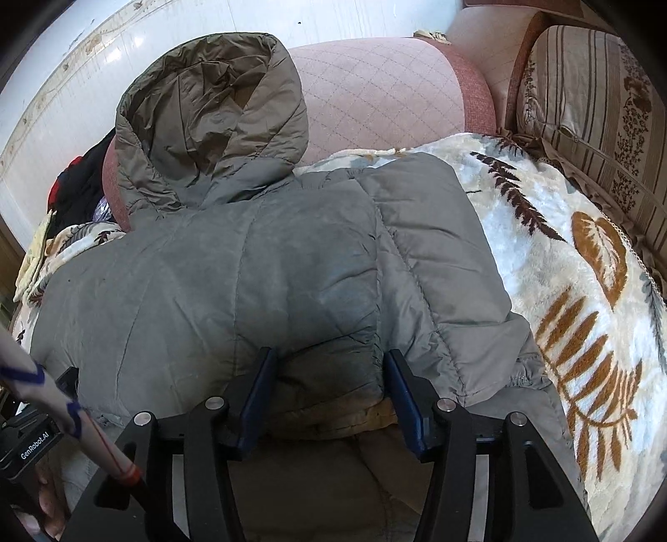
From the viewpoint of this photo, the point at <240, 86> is 24cm away.
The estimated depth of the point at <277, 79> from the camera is 20cm.
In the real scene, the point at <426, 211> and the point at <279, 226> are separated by 9cm, point to point.
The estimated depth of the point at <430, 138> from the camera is 35cm.
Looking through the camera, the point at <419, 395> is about 8cm away.
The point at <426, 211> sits 15cm from the camera.
